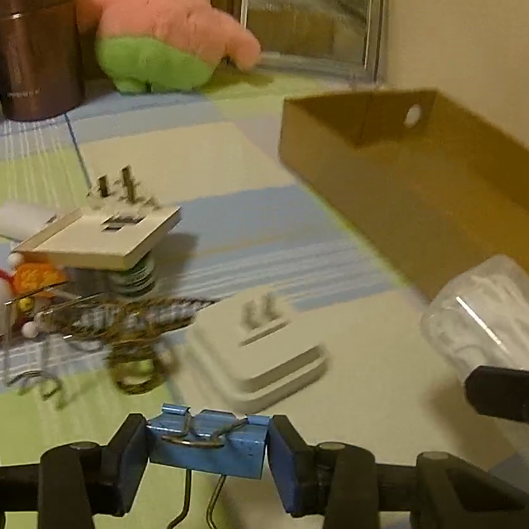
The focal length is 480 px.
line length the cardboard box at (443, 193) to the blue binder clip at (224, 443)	39.7 cm
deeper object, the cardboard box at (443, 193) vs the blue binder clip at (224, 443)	the cardboard box
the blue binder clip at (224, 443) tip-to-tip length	3.3 cm
